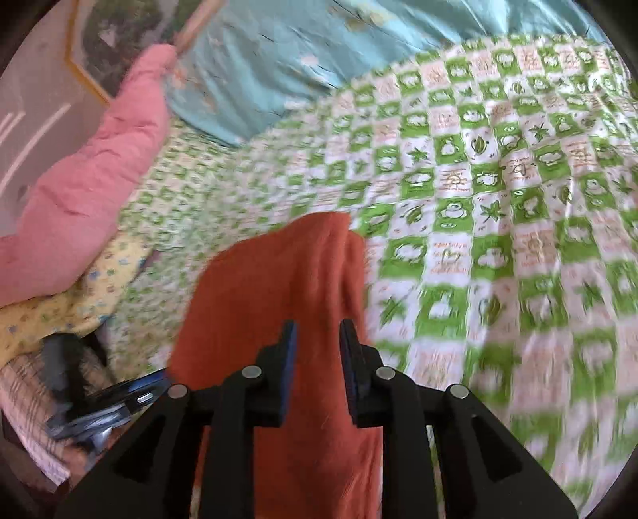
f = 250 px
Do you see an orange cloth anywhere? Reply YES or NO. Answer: YES.
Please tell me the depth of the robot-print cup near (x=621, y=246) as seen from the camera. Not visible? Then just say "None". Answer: None
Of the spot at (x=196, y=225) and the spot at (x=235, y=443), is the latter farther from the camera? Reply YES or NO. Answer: NO.
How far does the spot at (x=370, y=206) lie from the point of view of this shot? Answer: Around 255 millimetres.
